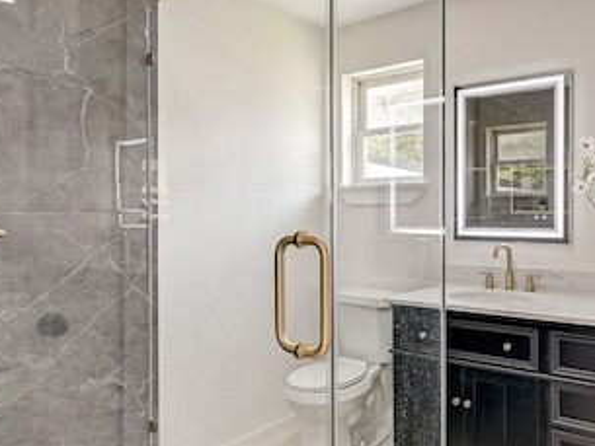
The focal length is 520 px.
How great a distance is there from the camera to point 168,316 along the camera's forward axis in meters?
2.31

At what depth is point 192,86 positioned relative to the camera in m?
2.30

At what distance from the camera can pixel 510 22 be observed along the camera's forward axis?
7.84 feet

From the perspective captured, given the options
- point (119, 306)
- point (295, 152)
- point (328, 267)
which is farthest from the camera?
point (119, 306)

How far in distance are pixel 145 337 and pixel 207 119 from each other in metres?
0.92

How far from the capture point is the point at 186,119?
230cm

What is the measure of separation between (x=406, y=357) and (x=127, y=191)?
1289 millimetres

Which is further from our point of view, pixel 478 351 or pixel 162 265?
pixel 162 265

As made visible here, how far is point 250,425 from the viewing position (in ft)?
7.18

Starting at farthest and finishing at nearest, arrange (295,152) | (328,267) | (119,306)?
(119,306) → (295,152) → (328,267)

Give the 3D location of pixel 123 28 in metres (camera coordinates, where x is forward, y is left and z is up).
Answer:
(2.24, 0.65, 0.77)

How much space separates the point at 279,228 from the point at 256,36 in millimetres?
768

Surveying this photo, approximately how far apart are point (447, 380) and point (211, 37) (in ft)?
5.55

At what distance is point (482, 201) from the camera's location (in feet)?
8.17

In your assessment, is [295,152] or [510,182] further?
[510,182]

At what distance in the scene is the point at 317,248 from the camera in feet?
4.82

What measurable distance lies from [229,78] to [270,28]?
307 mm

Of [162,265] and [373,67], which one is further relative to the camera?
[162,265]

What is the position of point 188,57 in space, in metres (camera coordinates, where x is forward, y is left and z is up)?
(2.31, 0.42, 0.69)

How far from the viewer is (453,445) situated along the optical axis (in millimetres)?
1983

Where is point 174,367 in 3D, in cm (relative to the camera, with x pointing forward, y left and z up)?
(231, 48, -59)

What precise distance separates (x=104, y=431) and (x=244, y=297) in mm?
708

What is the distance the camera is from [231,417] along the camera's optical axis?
7.35 ft
